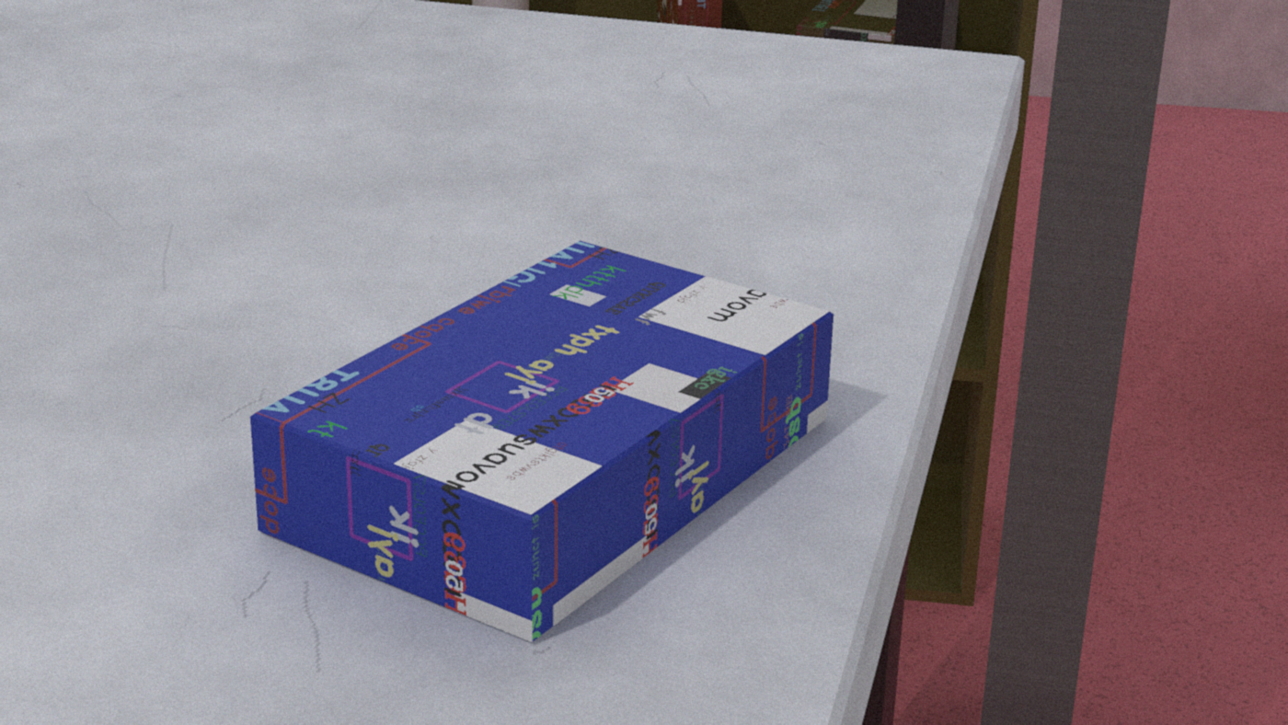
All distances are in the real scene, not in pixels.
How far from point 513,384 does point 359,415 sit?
0.112 feet

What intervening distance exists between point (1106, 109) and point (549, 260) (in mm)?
845

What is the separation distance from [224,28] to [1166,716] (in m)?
1.38

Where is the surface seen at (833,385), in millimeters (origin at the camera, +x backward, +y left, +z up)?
(-499, -46, -5)

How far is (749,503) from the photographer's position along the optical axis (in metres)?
0.45

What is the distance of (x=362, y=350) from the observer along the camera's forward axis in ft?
1.68

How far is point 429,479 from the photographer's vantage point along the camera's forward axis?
39.6 cm

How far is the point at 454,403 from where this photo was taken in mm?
424

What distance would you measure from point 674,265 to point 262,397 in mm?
130

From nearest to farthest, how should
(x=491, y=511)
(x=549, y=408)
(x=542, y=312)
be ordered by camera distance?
(x=491, y=511) < (x=549, y=408) < (x=542, y=312)

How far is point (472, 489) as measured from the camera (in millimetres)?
392

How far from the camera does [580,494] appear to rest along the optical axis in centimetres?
39.6

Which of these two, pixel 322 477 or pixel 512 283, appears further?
pixel 512 283

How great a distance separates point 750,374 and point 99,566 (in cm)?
14.1

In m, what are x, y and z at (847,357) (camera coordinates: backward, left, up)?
(-0.513, -0.051, 0.001)

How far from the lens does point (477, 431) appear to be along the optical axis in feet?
1.35

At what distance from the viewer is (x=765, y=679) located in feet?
1.27

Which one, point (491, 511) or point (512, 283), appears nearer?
point (491, 511)

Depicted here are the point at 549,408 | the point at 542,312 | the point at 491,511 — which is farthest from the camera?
the point at 542,312

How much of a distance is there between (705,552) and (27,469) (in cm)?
15.1

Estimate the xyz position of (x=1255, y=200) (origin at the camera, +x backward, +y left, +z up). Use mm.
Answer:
(-3080, -914, 243)

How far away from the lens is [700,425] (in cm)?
42.9
